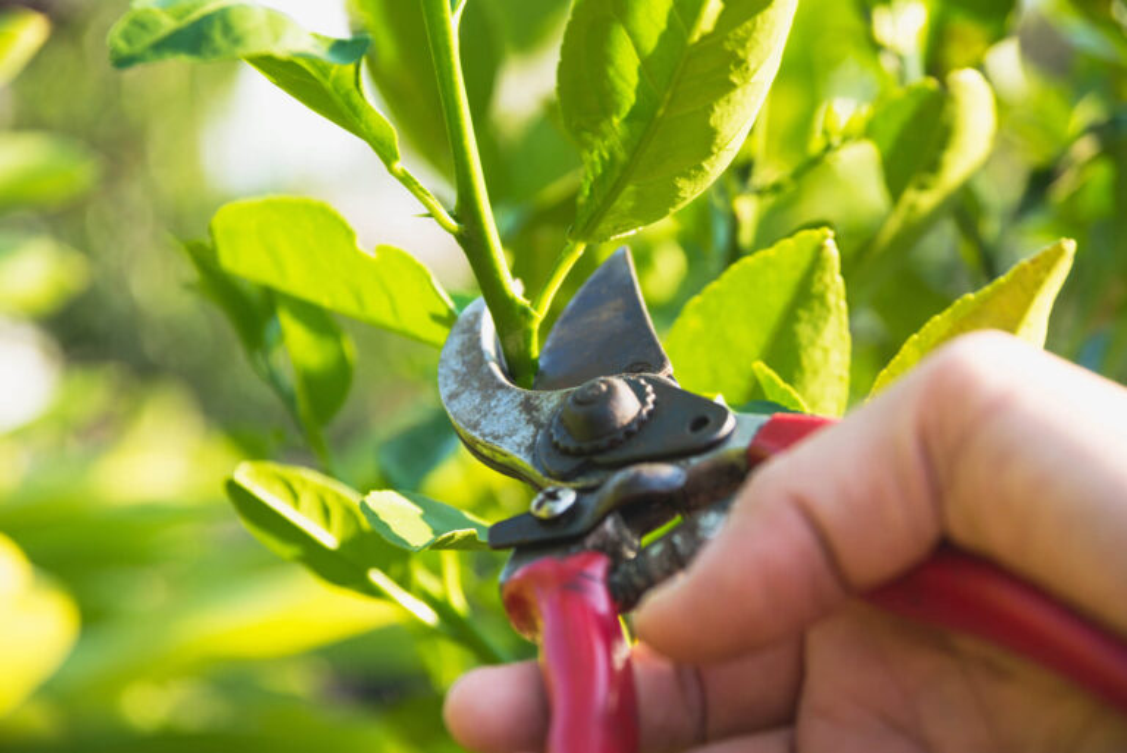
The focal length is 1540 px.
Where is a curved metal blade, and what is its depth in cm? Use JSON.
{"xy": [492, 398], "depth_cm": 27.6}
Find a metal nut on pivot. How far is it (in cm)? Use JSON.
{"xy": [600, 416], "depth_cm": 25.8}
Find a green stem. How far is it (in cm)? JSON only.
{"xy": [558, 276], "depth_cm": 27.0}
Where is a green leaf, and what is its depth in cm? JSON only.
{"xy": [329, 266], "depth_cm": 29.7}
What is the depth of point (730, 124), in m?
0.253
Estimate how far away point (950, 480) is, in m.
0.231
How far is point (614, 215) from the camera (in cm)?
26.4
